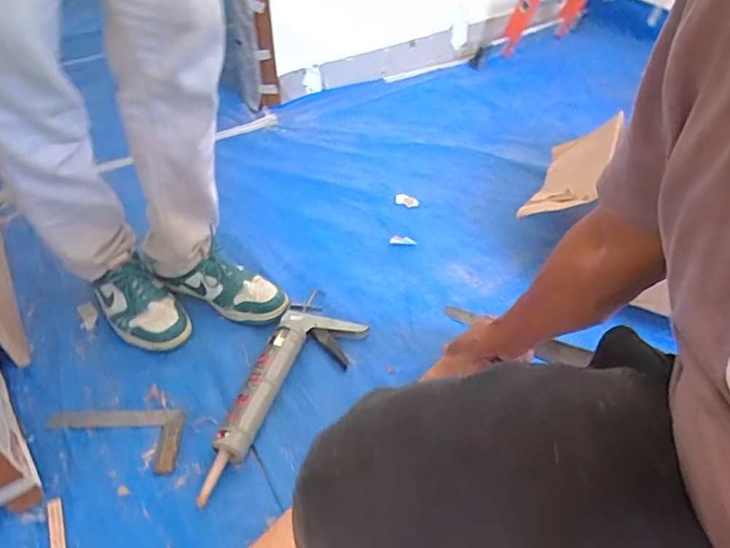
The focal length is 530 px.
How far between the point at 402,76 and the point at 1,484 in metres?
1.420

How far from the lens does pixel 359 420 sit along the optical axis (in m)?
0.277

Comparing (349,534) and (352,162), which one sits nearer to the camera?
(349,534)

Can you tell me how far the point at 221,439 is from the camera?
2.392ft

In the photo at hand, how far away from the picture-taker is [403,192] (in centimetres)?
121.0

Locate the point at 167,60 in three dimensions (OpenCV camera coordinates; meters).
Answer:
(-0.238, -0.256, 0.634)

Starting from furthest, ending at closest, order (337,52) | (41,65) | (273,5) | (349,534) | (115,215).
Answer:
(337,52) → (273,5) → (115,215) → (41,65) → (349,534)

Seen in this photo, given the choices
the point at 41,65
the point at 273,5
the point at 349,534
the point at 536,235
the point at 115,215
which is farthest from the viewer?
the point at 273,5

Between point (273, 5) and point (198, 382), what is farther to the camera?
point (273, 5)

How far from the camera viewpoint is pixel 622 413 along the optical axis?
0.341 m

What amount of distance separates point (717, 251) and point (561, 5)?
1676 mm

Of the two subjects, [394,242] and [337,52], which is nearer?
[394,242]

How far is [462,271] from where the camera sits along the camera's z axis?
1039mm

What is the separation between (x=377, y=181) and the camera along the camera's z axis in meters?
1.235

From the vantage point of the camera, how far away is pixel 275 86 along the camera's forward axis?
141.1cm

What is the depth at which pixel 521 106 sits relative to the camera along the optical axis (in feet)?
5.002

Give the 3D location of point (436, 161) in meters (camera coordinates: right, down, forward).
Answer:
(0.175, -0.277, 1.297)

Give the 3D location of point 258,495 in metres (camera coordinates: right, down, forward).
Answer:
(-0.146, 0.304, 0.723)

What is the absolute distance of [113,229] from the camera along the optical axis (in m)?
0.846

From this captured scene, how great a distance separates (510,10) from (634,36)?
39.7 cm

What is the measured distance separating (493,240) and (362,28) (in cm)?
76.7

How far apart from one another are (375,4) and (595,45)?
73.3 centimetres

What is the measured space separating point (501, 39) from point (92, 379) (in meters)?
1.436
